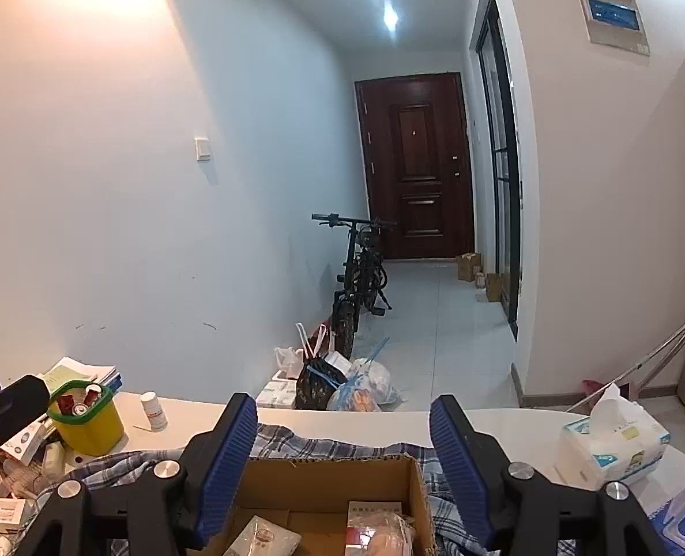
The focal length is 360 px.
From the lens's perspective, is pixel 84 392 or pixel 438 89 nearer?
pixel 84 392

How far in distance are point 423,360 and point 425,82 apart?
3.06 meters

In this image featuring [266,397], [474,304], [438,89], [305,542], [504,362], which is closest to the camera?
[305,542]

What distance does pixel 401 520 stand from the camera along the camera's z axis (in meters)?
0.24

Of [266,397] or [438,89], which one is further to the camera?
[438,89]

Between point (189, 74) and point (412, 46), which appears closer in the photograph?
point (189, 74)

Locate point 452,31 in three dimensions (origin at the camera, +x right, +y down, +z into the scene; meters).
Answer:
(1.023, -2.352, 2.636)

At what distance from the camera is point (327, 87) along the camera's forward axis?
274.0 centimetres

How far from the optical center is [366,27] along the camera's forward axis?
2611 mm

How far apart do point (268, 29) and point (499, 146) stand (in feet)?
5.95

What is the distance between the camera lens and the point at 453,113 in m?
3.47

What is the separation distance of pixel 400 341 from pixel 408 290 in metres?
0.99

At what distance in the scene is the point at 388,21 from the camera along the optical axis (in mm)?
2491

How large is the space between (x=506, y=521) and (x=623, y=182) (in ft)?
5.06

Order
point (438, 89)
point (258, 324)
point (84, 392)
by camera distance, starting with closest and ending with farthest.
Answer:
point (84, 392) < point (258, 324) < point (438, 89)

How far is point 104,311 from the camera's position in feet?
2.68

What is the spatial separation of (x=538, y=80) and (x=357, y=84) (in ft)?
9.95

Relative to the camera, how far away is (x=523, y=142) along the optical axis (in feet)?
4.29

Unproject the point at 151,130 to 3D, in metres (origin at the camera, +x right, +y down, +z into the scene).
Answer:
(-0.621, -0.500, 0.977)

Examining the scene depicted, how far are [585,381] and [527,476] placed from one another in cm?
171.4

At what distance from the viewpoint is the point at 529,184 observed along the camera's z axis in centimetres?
131.4

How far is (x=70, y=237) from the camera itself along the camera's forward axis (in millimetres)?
707

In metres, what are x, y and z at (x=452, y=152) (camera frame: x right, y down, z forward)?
(1.202, -1.402, 3.619)
